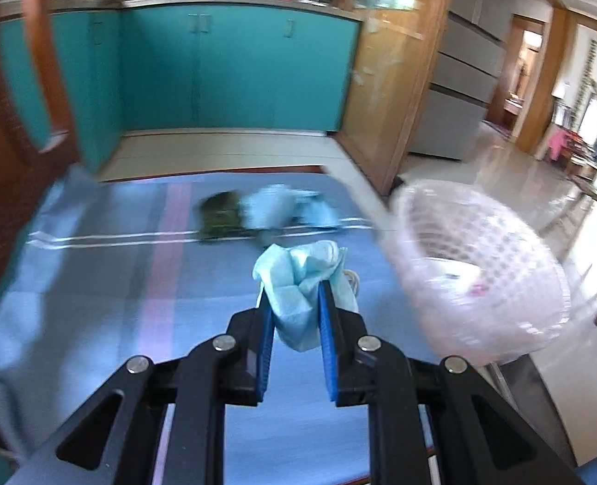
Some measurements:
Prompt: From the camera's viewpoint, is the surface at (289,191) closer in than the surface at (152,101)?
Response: Yes

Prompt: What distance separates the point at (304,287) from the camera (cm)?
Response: Its depth is about 11.1 cm.

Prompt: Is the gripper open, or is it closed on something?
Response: Closed on something

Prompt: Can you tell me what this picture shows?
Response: A black and blue gripper holds a crumpled piece of soft material above a cloth-covered table, with a lined basket to the right and teal cabinets in the background.

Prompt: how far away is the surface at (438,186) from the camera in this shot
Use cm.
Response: I'd estimate 37.3 cm.

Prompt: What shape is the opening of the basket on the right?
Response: Round

